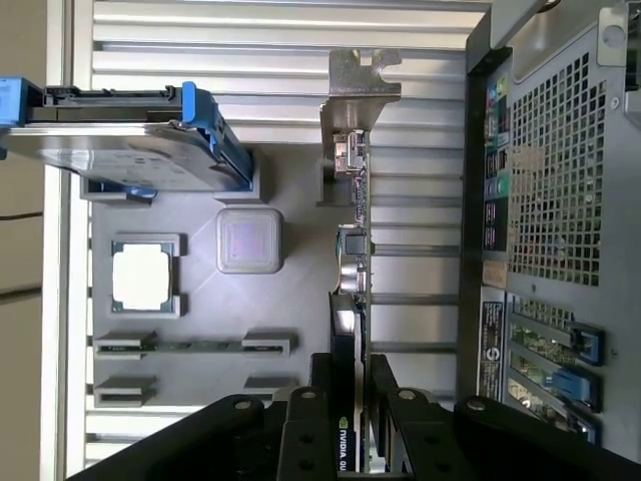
**Need depth of the spot at pixel (87, 86) from the camera.
a. 58.3 inches b. 12.4 inches c. 126.4 inches d. 26.9 inches**
b. 12.4 inches

**I need to know which is nearer the camera, the silver hard drive at pixel (129, 155) or the spot at pixel (197, 327).
a. the silver hard drive at pixel (129, 155) b. the spot at pixel (197, 327)**
a. the silver hard drive at pixel (129, 155)

**The spot at pixel (547, 129): less than 20 inches from camera?
a. Yes b. No**
a. Yes

**What's nearer the camera in this picture, the processor chip at pixel (144, 276) or the spot at pixel (8, 372)?
a. the processor chip at pixel (144, 276) b. the spot at pixel (8, 372)**
a. the processor chip at pixel (144, 276)

